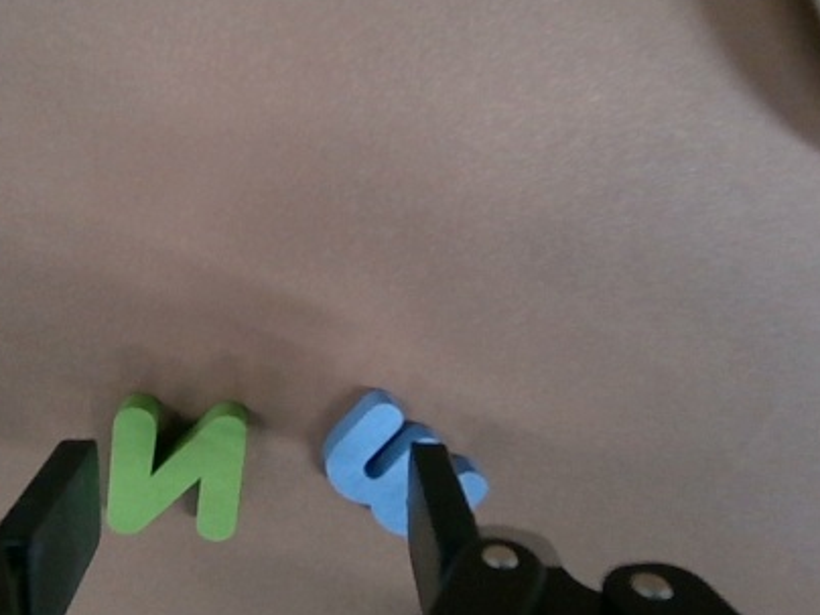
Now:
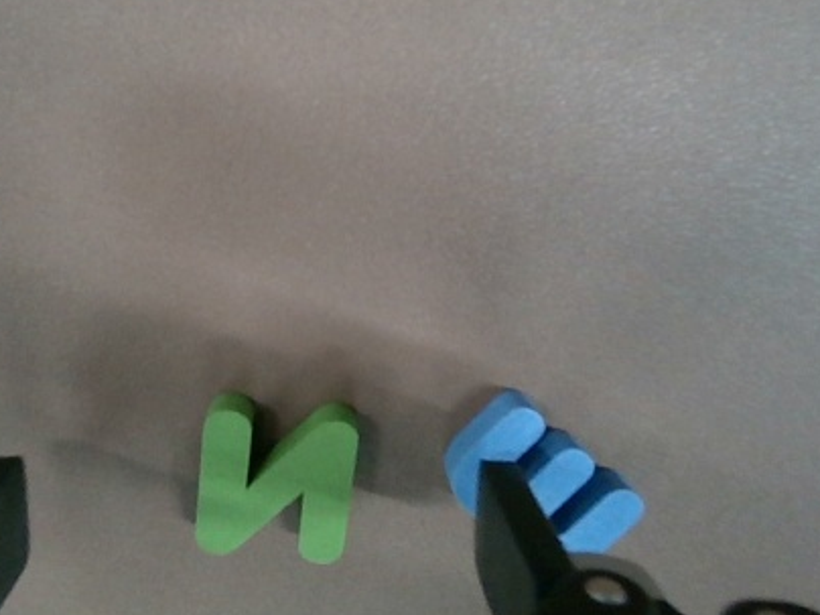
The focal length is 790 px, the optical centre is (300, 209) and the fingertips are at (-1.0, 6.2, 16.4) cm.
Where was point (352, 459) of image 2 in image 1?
[242, 449]
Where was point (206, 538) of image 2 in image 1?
[116, 520]
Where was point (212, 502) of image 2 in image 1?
[121, 488]
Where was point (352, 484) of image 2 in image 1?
[242, 471]
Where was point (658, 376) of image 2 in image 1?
[500, 376]
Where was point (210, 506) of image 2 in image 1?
[119, 491]
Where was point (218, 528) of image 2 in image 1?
[126, 511]
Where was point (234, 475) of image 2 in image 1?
[141, 464]
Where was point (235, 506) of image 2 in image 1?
[142, 491]
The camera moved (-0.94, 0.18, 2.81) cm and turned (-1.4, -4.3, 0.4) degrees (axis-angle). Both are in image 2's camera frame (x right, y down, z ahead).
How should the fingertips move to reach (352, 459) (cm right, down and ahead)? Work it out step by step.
Same point in image 1: (242, 449)
Lens distortion: small
Corrected for the turn = (242, 449) rotated by (1.4, 4.3, -0.4) degrees = (303, 428)
Parallax in x = 303 - 352 = -49 px
Pixels from centre = 303 - 300 = 3 px
Depth = (focal length × move right - pixels from centre × move ahead) / parallax = (790 × (-0.94) - 3 × 2.81) / (-49) = (-742.6 - 8.43) / (-49) = -751.03 / (-49) = 15.3 cm
Right of the camera = (x - centre x) × depth / focal length = (352 - 300) × 15.3 / 790 = 1.0 cm
Down from the camera = (y - centre y) × depth / focal length = (459 - 209) × 15.3 / 790 = 4.8 cm
Offset = (right, down, depth) - fingertips = (1.0, 4.8, 15.3) - (-1.0, 6.2, 16.4) = (2.0, -1.4, -1.1) cm
Between the fingers? maybe
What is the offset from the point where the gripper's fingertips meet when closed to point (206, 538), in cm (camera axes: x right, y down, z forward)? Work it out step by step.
Same point in image 1: (116, 520)
Lens distortion: small
Corrected for the turn = (116, 520) rotated by (1.4, 4.3, -0.4) degrees = (181, 495)
Parallax in y = 495 - 538 = -43 px
Pixels from centre = 495 - 209 = 286 px
Depth = (focal length × move down - pixels from centre × move ahead) / parallax = (790 × 0.18 - 286 × 2.81) / (-43) = (142.2 - 803.66) / (-43) = -661.46 / (-43) = 15.4 cm
Right of the camera = (x - centre x) × depth / focal length = (206 - 300) × 15.4 / 790 = -1.8 cm
Down from the camera = (y - centre y) × depth / focal length = (538 - 209) × 15.4 / 790 = 6.4 cm
Offset = (right, down, depth) - fingertips = (-1.8, 6.4, 15.4) - (-1.0, 6.2, 16.4) = (-0.8, 0.2, -1.0) cm
Between the fingers? yes
